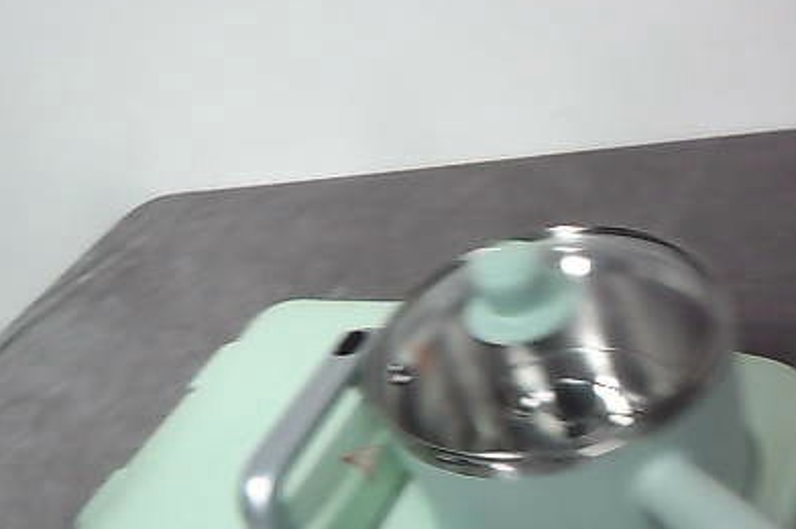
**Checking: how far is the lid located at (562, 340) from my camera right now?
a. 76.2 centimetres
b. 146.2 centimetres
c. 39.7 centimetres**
c

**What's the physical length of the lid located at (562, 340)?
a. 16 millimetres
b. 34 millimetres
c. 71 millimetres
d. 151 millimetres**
d

